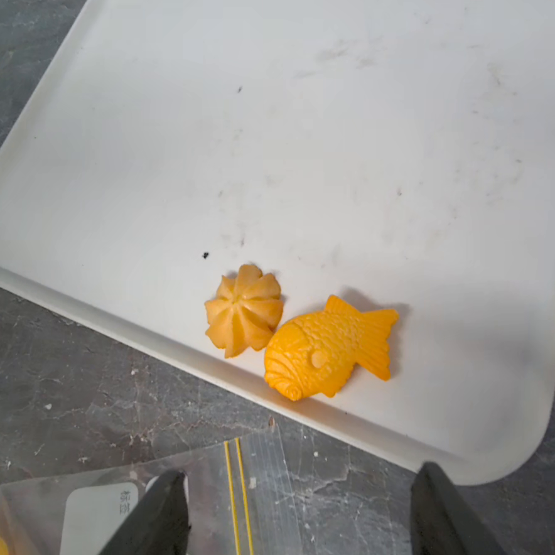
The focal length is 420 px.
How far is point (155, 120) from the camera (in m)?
0.298
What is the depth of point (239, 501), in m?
0.192
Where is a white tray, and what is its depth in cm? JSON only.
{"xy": [330, 113], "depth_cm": 25.1}
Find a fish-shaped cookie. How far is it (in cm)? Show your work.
Location: (334, 339)
Opposite edges: (269, 342), (388, 358)
Apparent size = √((388 - 269)² + (358 - 342)²) = 120 px
Real size ≈ 5.3 cm
Distance from the camera = focal length × real size / apparent size = 420 × 5.3 / 120 = 18.6 cm
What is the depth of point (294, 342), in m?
0.189
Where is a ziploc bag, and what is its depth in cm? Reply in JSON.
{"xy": [37, 530], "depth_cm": 17.5}
